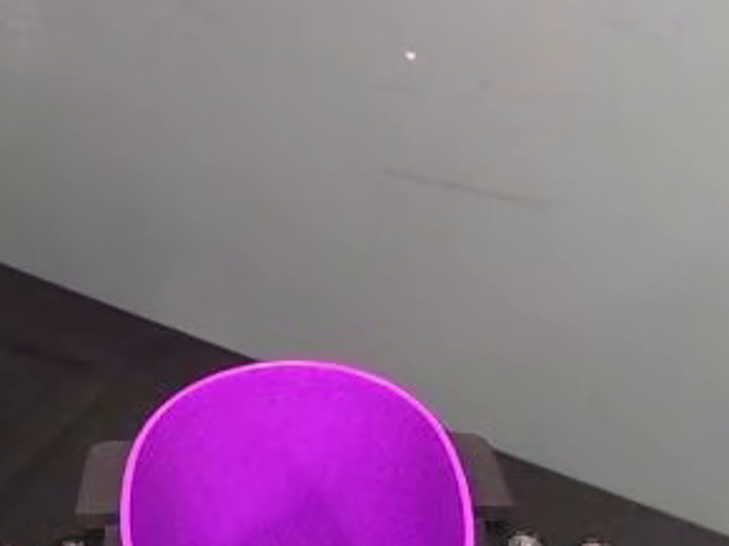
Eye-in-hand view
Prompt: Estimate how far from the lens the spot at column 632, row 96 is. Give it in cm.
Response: I'd say 61.7 cm.

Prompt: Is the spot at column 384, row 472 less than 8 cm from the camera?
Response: no

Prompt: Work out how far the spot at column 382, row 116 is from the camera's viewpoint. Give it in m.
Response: Maybe 0.693 m.

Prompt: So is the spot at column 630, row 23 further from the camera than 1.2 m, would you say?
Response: no

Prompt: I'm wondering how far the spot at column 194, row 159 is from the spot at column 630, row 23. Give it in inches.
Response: Roughly 13.8 in.

